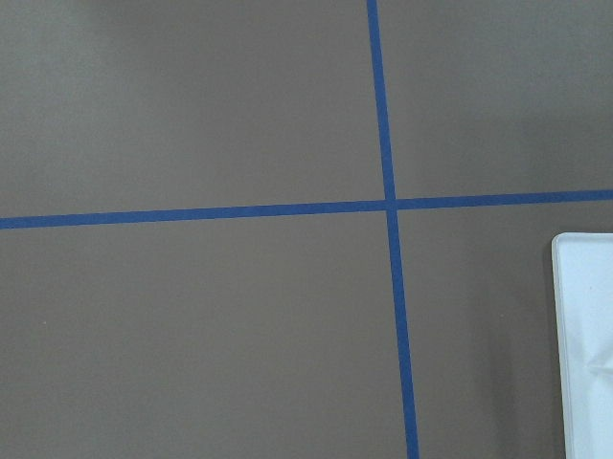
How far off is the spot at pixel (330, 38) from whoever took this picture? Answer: Around 435 millimeters
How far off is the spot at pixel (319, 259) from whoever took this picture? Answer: Around 402 millimeters
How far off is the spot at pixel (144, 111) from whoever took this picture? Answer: Around 415 millimeters
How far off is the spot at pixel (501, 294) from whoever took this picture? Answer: Around 404 millimeters
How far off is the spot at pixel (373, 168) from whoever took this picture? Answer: Around 417 millimeters
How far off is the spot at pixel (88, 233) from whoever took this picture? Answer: Around 396 millimeters
